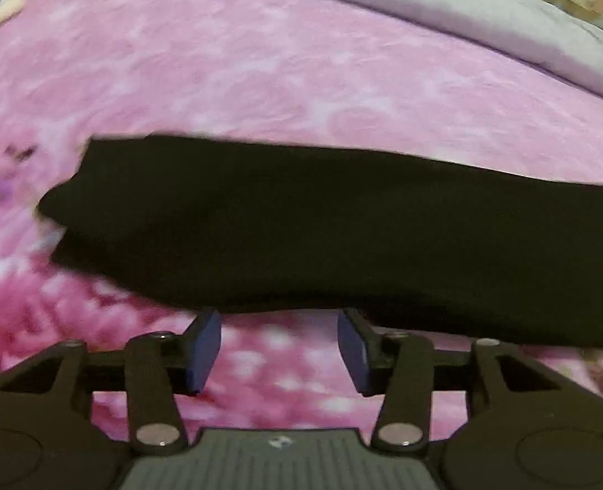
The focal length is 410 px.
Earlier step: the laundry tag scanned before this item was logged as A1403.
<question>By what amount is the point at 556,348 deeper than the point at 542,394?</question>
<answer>224 millimeters</answer>
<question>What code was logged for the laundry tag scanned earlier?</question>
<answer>The laundry tag was logged as A1403.</answer>
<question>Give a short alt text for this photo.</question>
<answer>Black cloth on a pink floral surface, in front of a gripper</answer>
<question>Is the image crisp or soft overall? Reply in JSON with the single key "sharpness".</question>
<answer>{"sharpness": "soft"}</answer>
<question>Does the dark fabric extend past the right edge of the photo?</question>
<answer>Yes, the dark fabric runs off the right edge.</answer>
